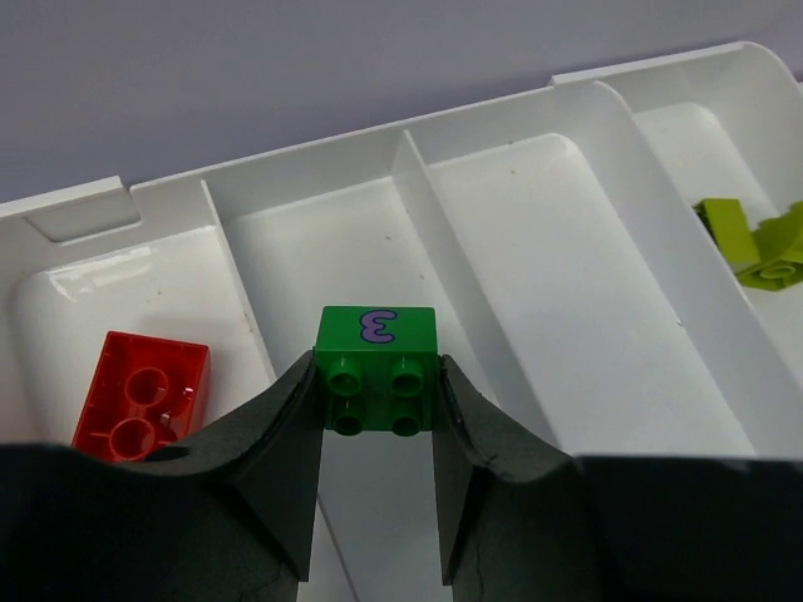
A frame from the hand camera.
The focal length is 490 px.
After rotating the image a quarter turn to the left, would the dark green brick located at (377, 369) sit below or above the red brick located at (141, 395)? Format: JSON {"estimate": "above"}
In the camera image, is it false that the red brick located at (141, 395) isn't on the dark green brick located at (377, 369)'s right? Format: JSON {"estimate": "no"}
